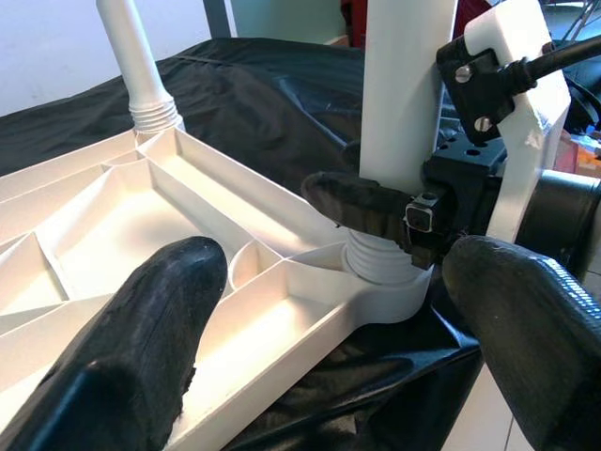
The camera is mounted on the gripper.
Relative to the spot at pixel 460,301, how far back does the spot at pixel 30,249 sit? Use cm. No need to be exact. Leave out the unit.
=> 15
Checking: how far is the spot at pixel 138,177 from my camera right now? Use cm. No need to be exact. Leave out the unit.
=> 31
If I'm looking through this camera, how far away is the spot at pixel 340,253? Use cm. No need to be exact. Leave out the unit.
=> 20
